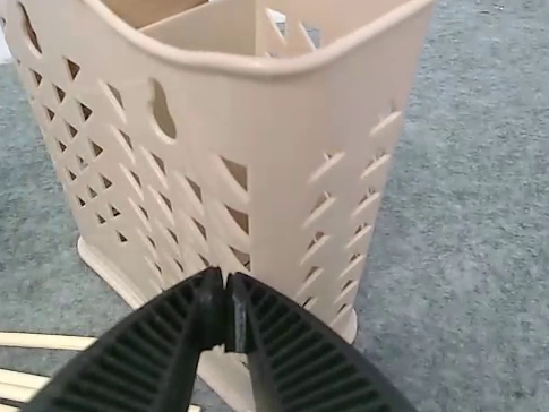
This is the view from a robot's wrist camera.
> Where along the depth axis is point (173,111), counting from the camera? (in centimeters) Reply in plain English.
It's roughly 12 centimeters from the lens.
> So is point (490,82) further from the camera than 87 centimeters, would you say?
no
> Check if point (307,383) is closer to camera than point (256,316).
yes
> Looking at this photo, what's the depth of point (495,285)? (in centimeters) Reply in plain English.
I'd estimate 25 centimeters.
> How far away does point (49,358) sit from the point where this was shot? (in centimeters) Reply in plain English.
22 centimeters.
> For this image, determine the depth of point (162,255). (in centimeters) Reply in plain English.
Roughly 18 centimeters.
